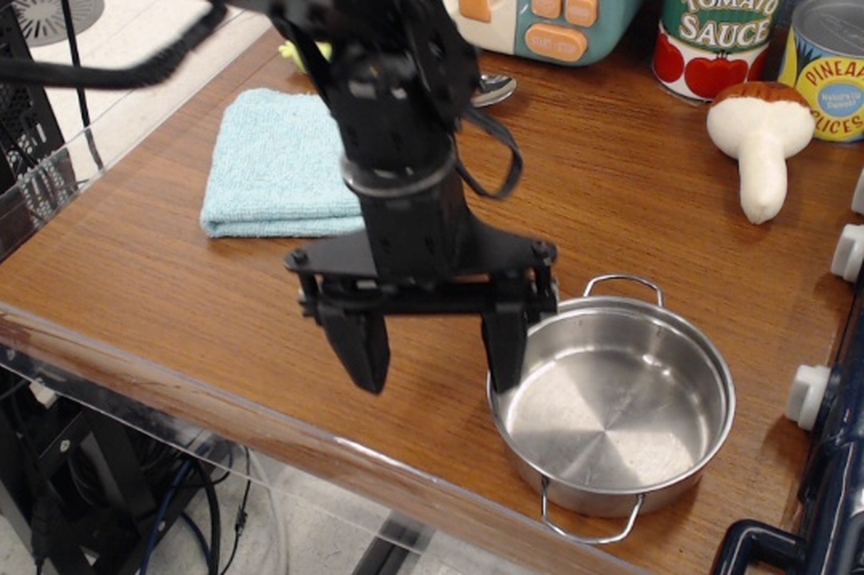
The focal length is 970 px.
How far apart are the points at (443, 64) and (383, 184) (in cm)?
4.4
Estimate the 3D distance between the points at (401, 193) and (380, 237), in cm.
3.1
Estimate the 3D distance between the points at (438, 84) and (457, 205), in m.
0.071
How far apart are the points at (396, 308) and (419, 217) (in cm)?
5.4
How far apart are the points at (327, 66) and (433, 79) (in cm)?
4.2
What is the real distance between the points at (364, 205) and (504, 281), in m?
0.067
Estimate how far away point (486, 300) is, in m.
0.370
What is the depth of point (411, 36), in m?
0.282
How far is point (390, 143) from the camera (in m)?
0.314
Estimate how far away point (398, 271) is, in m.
0.355
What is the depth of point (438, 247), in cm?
34.5
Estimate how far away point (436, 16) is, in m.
0.293
